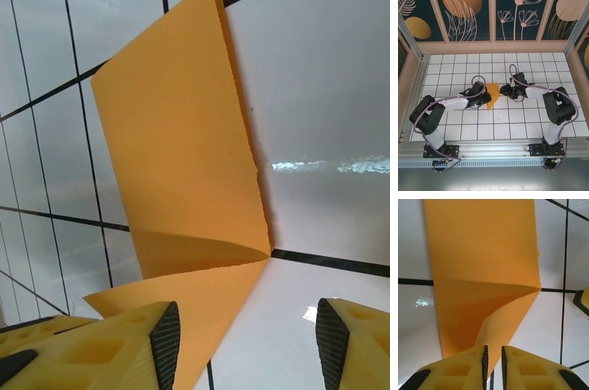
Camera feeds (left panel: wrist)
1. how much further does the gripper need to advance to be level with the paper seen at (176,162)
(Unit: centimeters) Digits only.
8.3
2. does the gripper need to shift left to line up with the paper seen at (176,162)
yes
